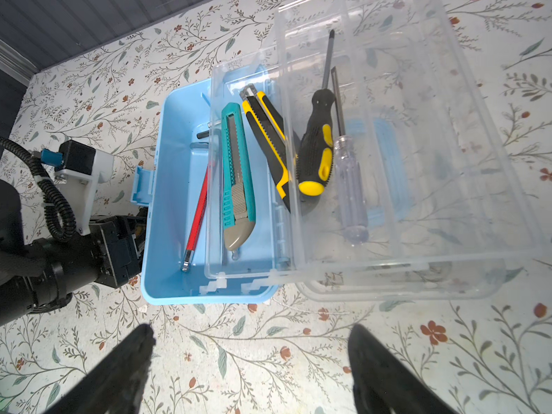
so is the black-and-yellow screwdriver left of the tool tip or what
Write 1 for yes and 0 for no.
0
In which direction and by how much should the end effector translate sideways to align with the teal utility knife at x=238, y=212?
left 10 millimeters
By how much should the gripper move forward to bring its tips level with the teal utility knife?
134 millimeters
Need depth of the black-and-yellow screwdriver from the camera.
167 millimeters
